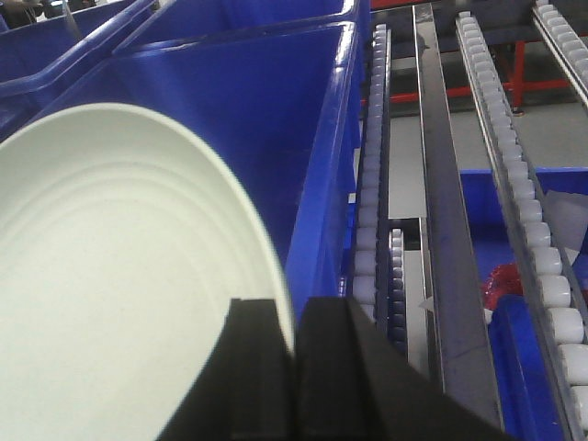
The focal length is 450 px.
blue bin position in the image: 275,118
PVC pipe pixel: Not in the image.
